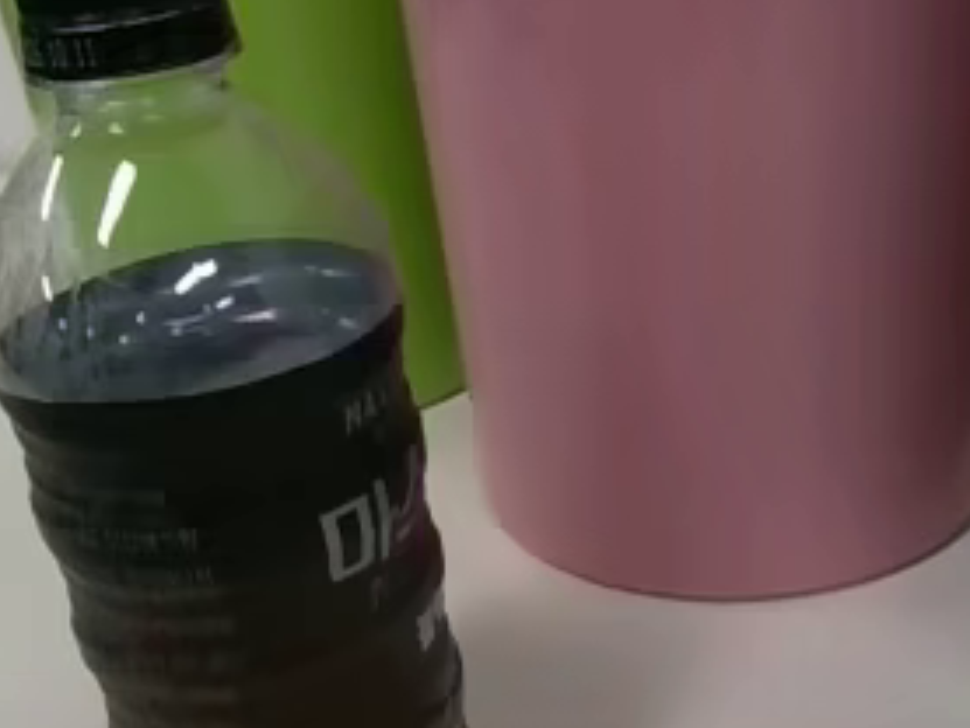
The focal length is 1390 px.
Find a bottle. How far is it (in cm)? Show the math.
Location: (197, 362)
Edges: (25, 456), (403, 381)
Apparent size = √((403 - 25)² + (456 - 381)²) = 385 px
Physical size ≈ 6.0 cm
Distance = focal length · physical size / apparent size = 1390 · 6.0 / 385 = 21.7 cm
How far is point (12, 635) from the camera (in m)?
0.373
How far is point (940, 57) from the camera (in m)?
0.283
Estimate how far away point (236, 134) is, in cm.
20.5
